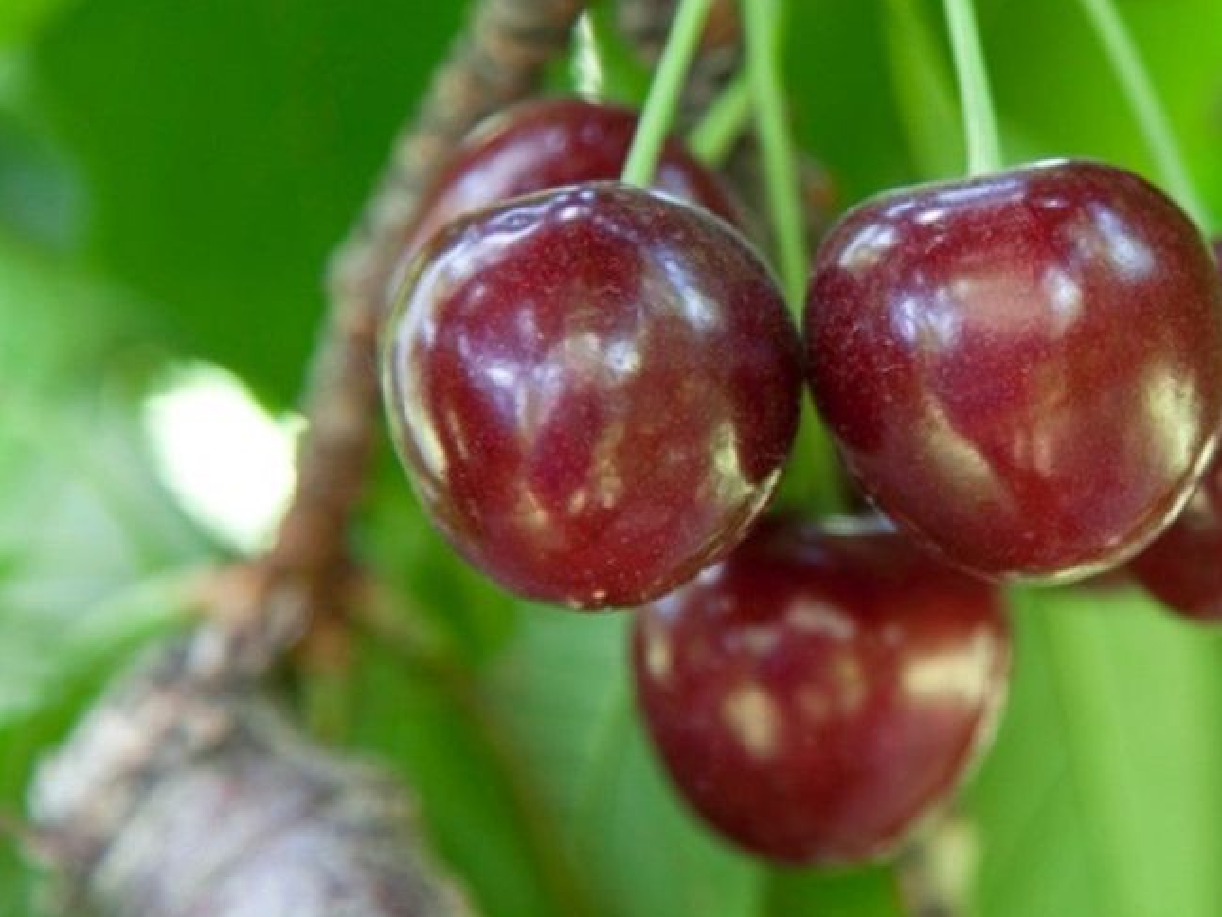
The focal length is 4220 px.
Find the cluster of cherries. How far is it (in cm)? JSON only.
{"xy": [921, 398], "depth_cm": 22.2}
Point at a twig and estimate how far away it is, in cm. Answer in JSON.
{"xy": [372, 256], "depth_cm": 26.3}
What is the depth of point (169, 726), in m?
0.28
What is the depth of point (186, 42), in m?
0.32
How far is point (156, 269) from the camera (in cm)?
32.3
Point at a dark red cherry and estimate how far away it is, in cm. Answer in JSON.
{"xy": [1022, 362], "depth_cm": 22.1}
